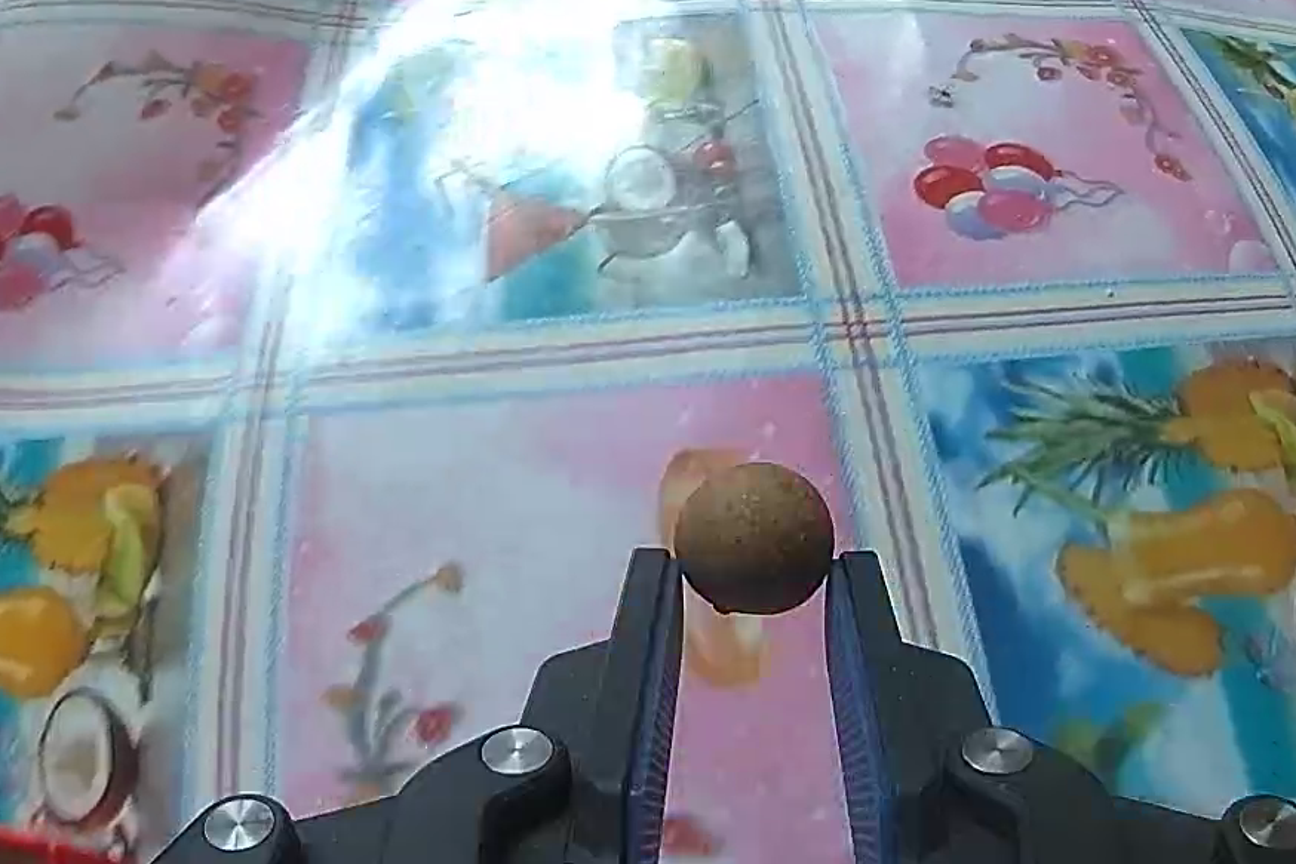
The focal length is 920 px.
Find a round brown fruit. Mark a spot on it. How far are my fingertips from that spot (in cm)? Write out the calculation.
Where the fingertips would meet: at (746, 603), depth ≈ 13.1 cm
Round brown fruit: at (755, 531), depth ≈ 11.5 cm
Ahead = object depth − fingertip depth = 11.5 − 13.1 = -1.6 cm
Right of the fingertips ≈ 0.1 cm
Down from the fingertips ≈ -1.4 cm
Distance = √(ahead² + right² + down²) = √((-1.6)² + 0.1² + (-1.4)²) = 2.1 cm
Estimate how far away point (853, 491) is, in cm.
20.1
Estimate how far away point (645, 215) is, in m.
0.241
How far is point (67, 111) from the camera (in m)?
0.228
